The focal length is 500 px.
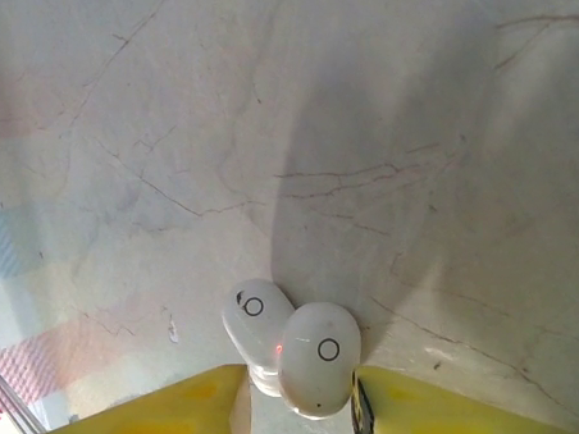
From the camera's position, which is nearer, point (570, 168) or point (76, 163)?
point (570, 168)

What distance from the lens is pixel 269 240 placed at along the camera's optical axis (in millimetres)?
114

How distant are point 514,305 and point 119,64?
12.0cm

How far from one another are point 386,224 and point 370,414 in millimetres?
31

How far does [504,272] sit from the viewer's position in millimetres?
74

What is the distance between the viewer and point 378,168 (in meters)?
0.085

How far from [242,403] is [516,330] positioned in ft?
0.146

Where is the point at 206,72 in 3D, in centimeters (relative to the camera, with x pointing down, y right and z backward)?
(-3.3, -1.9, -11.2)

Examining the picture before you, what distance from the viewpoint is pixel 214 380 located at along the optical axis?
0.083 m

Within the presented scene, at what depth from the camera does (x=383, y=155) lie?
84mm

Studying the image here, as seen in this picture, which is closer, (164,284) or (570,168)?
(570,168)

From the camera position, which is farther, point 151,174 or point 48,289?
point 48,289

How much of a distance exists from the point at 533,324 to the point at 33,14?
7.34 inches

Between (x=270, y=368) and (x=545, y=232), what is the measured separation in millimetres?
64

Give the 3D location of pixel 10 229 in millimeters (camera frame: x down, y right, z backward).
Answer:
(8, -170, -306)

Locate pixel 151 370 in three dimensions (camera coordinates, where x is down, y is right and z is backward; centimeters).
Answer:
(5.9, -5.3, -19.6)

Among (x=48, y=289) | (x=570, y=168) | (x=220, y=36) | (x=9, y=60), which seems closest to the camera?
(x=570, y=168)

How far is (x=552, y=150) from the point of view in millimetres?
64

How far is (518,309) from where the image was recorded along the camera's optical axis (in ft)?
0.243

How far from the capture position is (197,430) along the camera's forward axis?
6.8 centimetres

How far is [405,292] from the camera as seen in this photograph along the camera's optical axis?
89 millimetres

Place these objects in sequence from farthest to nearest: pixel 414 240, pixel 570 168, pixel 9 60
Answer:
pixel 9 60 > pixel 414 240 > pixel 570 168

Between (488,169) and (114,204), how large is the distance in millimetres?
136
